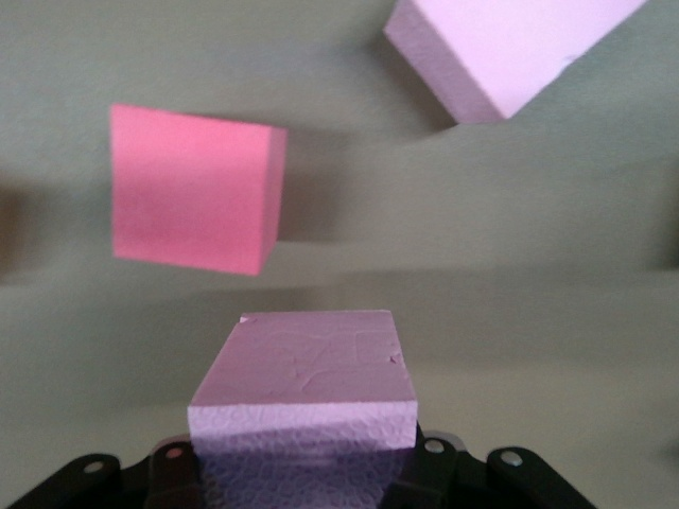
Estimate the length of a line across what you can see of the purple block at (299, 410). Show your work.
Real size ≈ 5.9 cm
Edge pixels: (188, 412), (416, 408)
Size in the image = √((416 - 188)² + (412 - 408)²) = 228 px
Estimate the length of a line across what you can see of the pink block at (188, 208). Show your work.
Real size ≈ 5.9 cm
Edge pixels: (181, 265), (201, 117)
Size in the image = √((201 - 181)² + (265 - 117)²) = 149 px
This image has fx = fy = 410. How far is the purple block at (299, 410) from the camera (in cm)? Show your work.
Distance from the camera = focal length · real size / size in the image = 410 · 5.9 / 228 = 10.6 cm
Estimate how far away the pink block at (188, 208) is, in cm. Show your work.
Distance from the camera = focal length · real size / size in the image = 410 · 5.9 / 149 = 16.2 cm
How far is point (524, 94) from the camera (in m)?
0.148
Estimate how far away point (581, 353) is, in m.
0.245
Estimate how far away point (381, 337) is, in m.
0.141
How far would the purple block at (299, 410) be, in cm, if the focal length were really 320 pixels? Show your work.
Distance from the camera = focal length · real size / size in the image = 320 · 5.9 / 228 = 8.3 cm
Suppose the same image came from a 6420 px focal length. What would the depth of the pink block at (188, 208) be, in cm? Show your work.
Distance from the camera = focal length · real size / size in the image = 6420 · 5.9 / 149 = 254.2 cm
